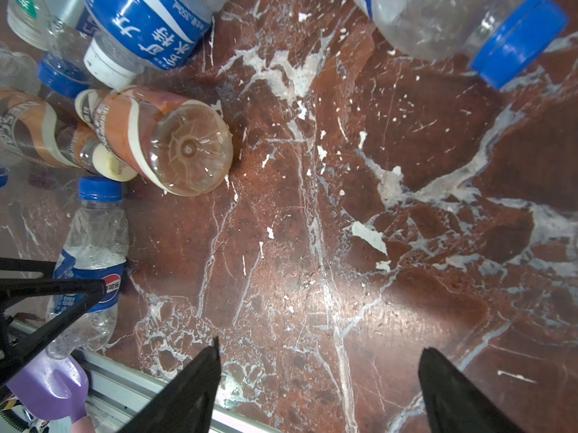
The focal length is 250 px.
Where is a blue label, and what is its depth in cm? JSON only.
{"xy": [157, 28], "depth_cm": 16.1}
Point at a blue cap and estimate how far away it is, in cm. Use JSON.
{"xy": [536, 21], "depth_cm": 9.6}
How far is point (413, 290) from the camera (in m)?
0.150
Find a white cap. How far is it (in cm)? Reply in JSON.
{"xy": [113, 76], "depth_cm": 18.5}
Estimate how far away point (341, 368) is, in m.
0.171
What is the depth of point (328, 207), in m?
0.167
